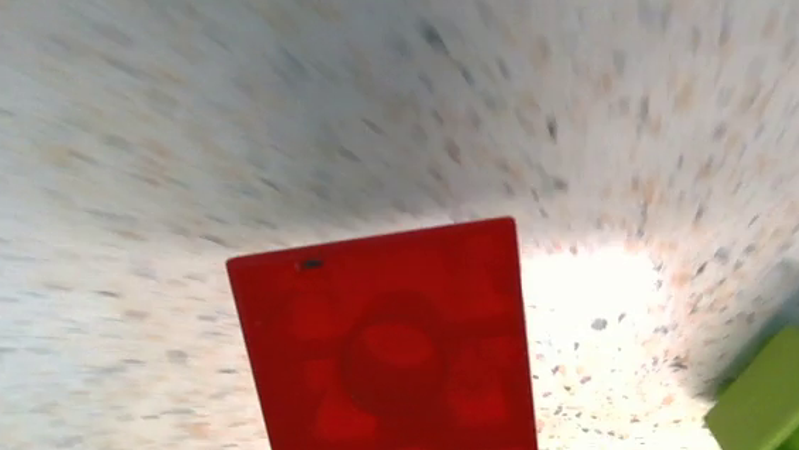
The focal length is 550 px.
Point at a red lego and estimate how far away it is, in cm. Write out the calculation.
Location: (386, 341)
Endpoints: (270, 438), (531, 406)
Apparent size = sqrt((531 - 270)^2 + (438 - 406)^2) = 263 px
Physical size: about 3.0 cm
Distance from the camera = focal length * physical size / apparent size = 550 * 3.0 / 263 = 6.3 cm
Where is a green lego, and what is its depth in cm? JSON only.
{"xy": [792, 422], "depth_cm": 11.4}
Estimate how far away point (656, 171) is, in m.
0.11
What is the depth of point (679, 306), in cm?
12.7
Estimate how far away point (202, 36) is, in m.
0.10
